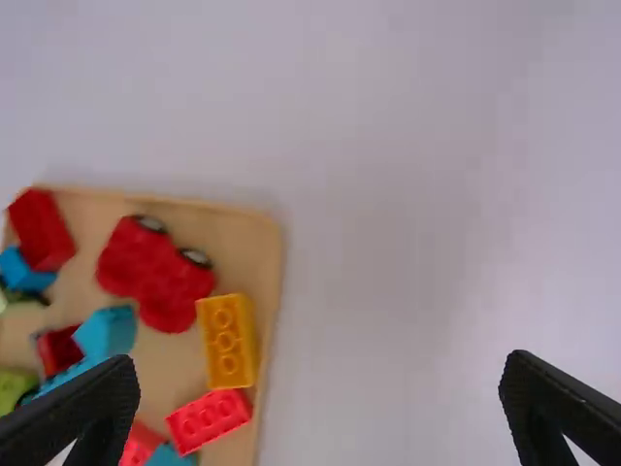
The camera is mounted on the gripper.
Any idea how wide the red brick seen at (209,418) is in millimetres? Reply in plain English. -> My estimate is 32 millimetres.
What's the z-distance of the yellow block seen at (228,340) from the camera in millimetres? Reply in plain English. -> 268 millimetres from the camera.
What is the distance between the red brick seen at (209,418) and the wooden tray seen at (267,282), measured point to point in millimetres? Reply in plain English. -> approx 110 millimetres
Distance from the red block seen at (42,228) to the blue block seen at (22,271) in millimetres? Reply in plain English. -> 38 millimetres or so.
